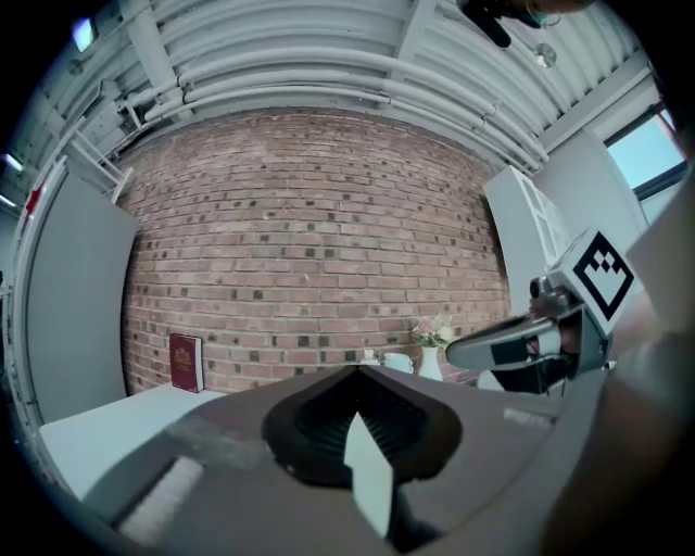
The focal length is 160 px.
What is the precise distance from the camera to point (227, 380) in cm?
49.3

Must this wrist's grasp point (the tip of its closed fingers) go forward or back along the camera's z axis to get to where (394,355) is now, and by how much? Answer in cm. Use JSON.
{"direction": "forward", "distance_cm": 43.0}

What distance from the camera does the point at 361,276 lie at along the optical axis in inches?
26.17

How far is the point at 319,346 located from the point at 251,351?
0.869ft

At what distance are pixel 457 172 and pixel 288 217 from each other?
1193mm

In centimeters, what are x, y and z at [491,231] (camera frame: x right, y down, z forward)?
(93.5, -32.9, 87.5)

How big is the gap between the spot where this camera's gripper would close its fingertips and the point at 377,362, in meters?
0.478

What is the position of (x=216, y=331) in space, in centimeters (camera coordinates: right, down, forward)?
(-53.0, 20.0, 52.4)

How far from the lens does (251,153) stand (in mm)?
694

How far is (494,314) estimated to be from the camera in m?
0.761

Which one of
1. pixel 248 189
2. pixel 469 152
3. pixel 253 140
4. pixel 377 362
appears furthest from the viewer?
pixel 469 152

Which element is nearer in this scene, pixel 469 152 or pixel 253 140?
pixel 253 140

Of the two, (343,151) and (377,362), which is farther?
(343,151)

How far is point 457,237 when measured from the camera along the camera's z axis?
0.801 metres

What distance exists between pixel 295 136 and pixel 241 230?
2.227ft

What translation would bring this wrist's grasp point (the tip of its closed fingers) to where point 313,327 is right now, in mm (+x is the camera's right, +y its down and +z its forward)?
(-151, 122, 486)

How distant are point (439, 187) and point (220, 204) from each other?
1.200 m

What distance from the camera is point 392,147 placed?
33.88 inches

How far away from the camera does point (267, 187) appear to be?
2.201ft

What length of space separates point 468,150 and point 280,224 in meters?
1.710

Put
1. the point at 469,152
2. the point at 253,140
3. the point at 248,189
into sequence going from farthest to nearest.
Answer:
the point at 469,152 → the point at 253,140 → the point at 248,189

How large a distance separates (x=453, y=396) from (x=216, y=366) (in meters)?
0.780

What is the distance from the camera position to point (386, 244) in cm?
71.1

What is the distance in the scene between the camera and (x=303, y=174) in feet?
2.342

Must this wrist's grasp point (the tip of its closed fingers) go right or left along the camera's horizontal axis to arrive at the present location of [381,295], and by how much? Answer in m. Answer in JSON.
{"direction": "right", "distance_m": 0.117}

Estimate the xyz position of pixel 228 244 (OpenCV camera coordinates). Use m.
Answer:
(-0.521, -0.154, 0.594)
